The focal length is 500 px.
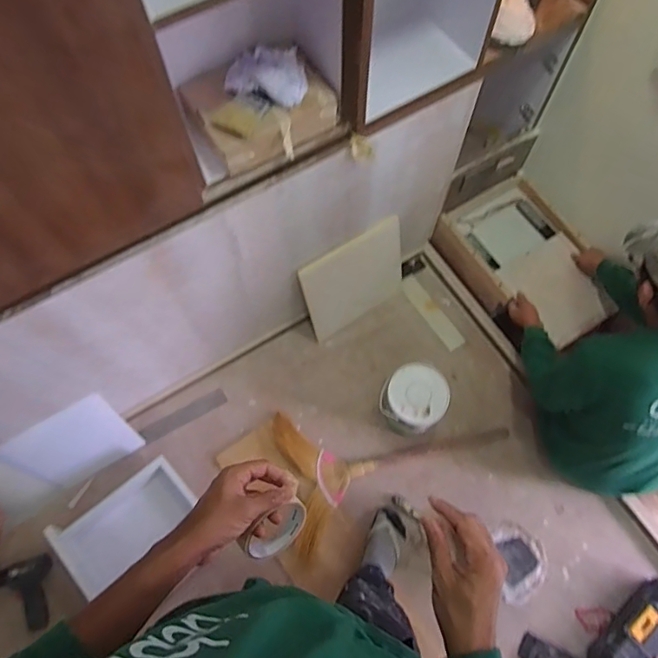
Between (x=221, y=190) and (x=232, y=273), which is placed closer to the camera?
(x=221, y=190)

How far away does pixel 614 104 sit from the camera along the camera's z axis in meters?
1.339

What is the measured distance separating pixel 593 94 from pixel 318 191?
840 mm

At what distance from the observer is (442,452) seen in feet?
5.081

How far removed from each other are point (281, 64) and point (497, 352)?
1.071 metres

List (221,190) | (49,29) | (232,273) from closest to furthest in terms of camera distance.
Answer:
(49,29) → (221,190) → (232,273)

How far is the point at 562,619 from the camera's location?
52.89 inches

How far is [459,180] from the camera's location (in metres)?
1.539

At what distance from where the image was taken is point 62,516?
141.6cm

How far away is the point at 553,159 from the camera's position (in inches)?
62.83

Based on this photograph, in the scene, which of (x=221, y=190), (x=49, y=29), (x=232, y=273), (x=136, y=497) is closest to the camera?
(x=49, y=29)

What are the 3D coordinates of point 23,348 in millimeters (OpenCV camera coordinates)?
(-645, 41, 1066)

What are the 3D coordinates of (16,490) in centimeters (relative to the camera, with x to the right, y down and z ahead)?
(-83.3, 42.9, 134.3)

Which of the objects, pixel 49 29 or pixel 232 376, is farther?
pixel 232 376

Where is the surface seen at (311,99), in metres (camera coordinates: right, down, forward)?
(-0.036, -0.463, 1.017)

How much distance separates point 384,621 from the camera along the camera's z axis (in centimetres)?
73.2

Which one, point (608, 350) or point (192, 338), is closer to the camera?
point (608, 350)

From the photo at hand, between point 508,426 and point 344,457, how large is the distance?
0.512m

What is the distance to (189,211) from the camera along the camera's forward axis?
1019mm

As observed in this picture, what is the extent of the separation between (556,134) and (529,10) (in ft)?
1.484

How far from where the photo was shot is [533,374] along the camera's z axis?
4.394 ft

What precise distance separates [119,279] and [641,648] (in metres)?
1.481

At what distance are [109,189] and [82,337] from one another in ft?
1.327
